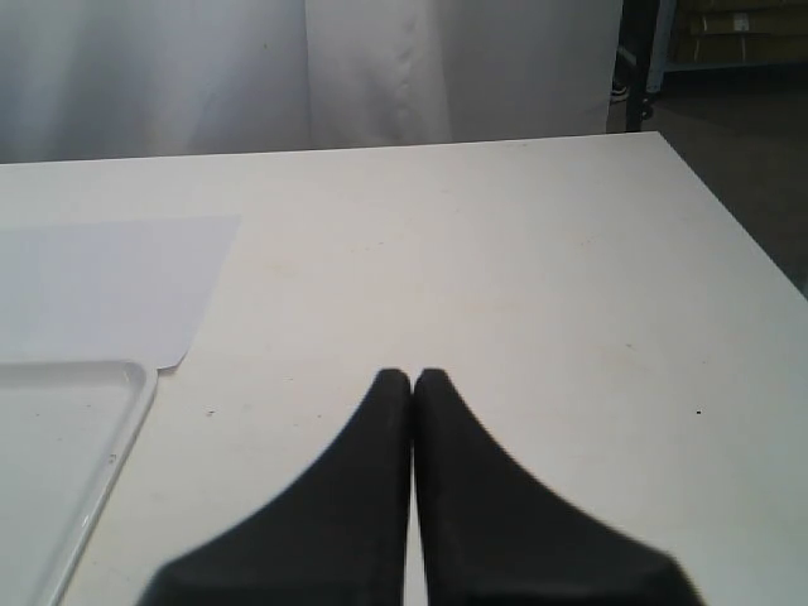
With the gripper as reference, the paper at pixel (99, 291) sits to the left.
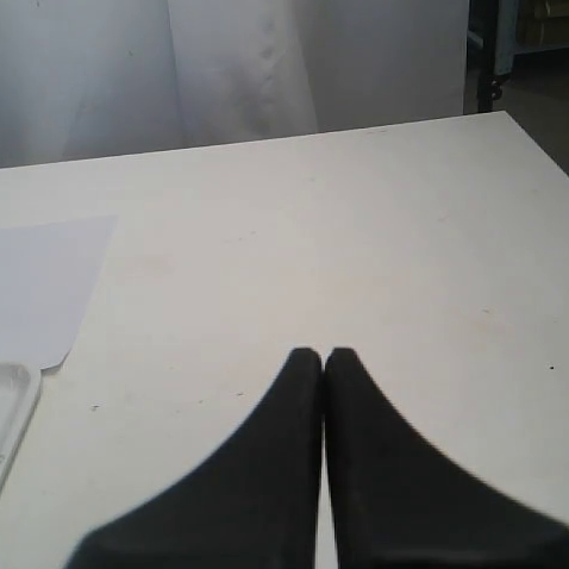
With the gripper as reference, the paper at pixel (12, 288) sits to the left.
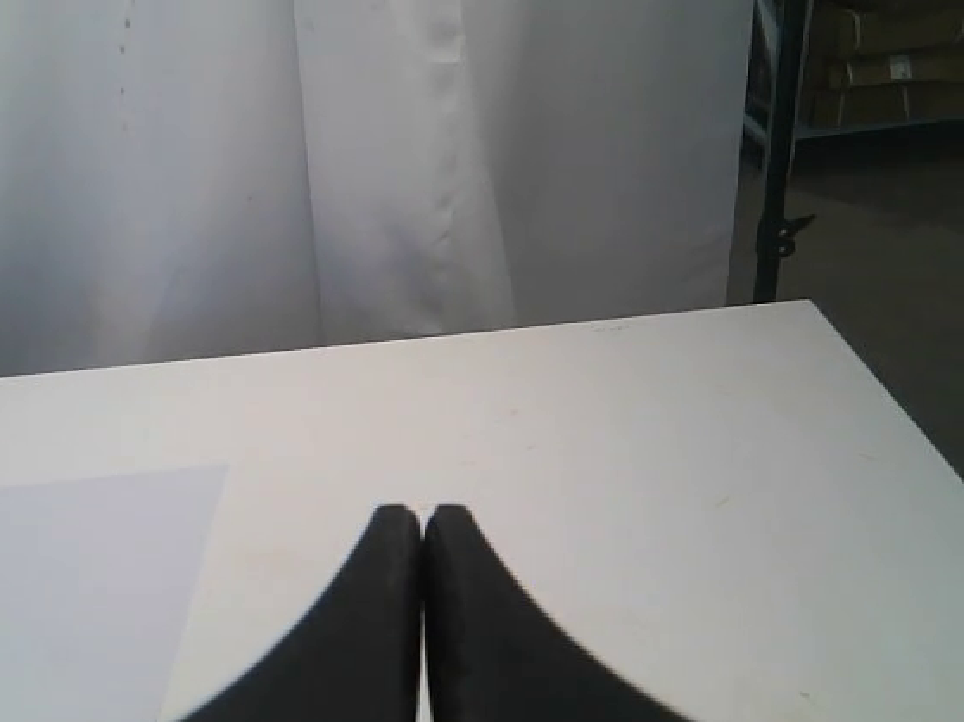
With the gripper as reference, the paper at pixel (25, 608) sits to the left.
